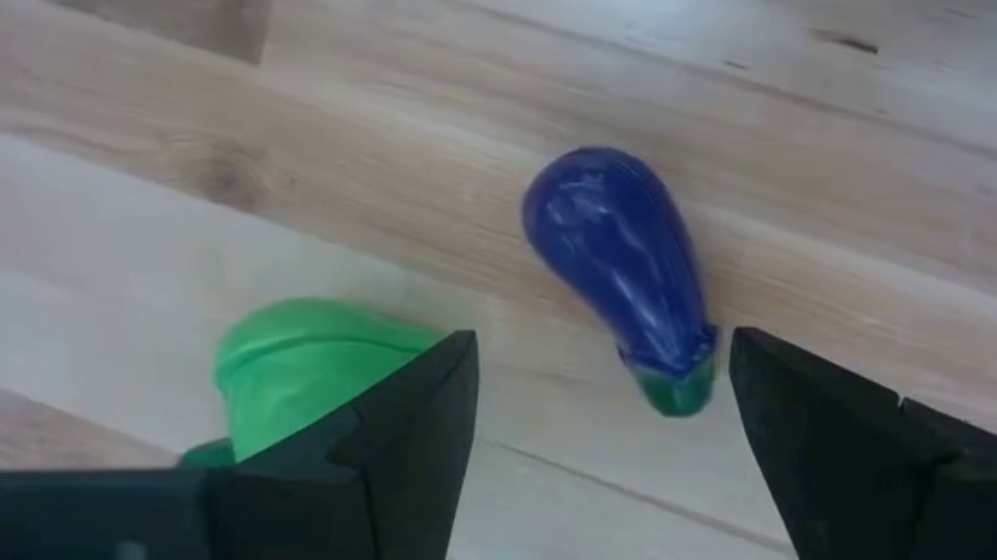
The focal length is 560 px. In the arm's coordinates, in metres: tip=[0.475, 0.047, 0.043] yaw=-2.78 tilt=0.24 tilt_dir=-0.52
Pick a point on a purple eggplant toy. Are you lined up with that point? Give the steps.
Purple eggplant toy: at (606, 233)
Going straight down, the gripper lands at: (612, 314)
Offset right in the picture: about -0.001 m
Offset up in the picture: about 0.019 m
Picture right, in the arm's axes = (cos(yaw), sin(yaw)) = (cos(-2.78), sin(-2.78)) = (-0.935, -0.354)
Picture up, in the arm's axes = (-sin(yaw), cos(yaw)) = (0.354, -0.935)
Move = offset right * picture right + offset up * picture up = -0.001 * (-0.935, -0.354) + 0.019 * (0.354, -0.935) = (0.008, -0.017) m
Goal = tip + move = (0.475, 0.047) + (0.008, -0.017) = (0.483, 0.030) m
Length of the move = sqrt(0.008^2 + (-0.017)^2) = 0.019 m
Lined up (within 0.02 m)? 0.019 < 0.02, so yes
